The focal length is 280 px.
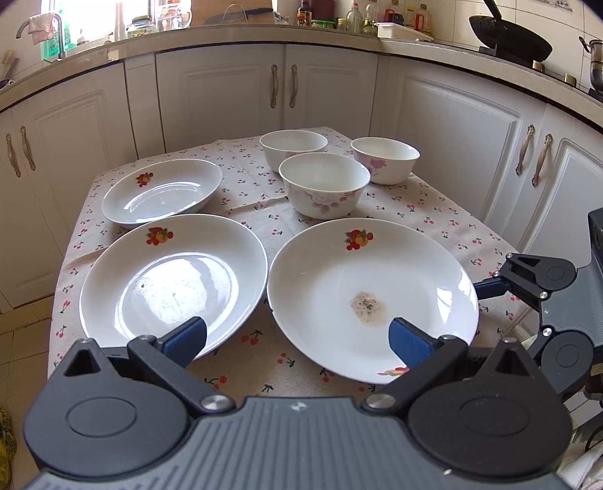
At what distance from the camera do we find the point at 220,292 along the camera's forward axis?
0.25m

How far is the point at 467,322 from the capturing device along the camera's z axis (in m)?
0.20

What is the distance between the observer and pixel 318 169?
376mm

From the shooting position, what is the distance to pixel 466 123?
650 millimetres

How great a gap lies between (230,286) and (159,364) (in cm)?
18.3

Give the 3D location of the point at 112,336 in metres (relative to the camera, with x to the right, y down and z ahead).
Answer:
(-0.157, 0.070, 0.192)

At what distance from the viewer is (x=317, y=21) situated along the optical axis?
0.92 meters

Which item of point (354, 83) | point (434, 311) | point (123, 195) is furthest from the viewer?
point (354, 83)

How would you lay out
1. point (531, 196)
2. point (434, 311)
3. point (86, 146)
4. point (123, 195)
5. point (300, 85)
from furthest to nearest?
point (300, 85), point (86, 146), point (531, 196), point (123, 195), point (434, 311)

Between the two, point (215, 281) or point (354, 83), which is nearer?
point (215, 281)

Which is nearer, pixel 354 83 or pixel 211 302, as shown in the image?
pixel 211 302

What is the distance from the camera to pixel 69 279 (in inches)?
10.02

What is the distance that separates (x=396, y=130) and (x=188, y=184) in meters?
0.81

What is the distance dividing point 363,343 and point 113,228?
1.144 feet

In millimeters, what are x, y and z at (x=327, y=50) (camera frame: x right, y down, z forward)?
(95, -660, 739)

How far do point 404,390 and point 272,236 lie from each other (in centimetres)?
26.6

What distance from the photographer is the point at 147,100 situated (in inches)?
23.86

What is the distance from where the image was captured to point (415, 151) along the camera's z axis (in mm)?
410

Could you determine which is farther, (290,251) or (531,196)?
(531,196)

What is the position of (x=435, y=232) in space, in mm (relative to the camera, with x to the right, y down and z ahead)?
(178, -27, 335)

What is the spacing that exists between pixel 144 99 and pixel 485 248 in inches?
32.98

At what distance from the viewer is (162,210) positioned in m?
0.35

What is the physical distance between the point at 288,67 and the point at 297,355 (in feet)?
2.75
